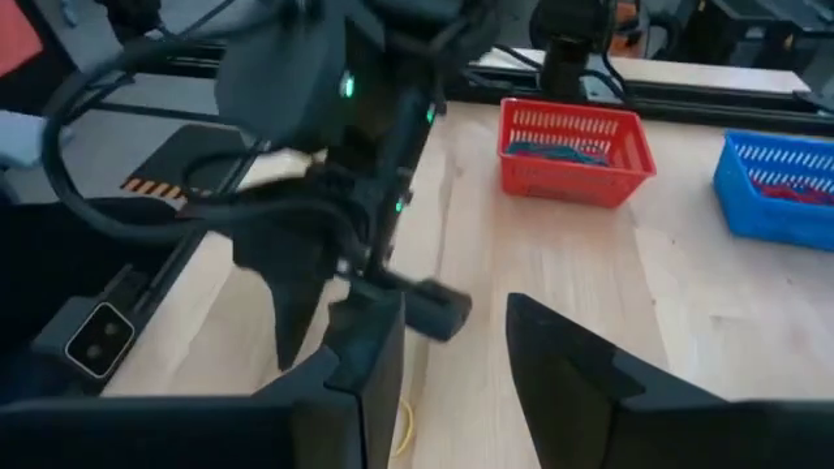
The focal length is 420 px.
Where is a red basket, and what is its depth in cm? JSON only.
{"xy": [540, 123], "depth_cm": 49.1}
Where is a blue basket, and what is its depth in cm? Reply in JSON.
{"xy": [769, 158], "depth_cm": 45.5}
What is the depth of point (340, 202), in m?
0.217
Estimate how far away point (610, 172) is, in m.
0.401
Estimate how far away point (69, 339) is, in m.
0.276
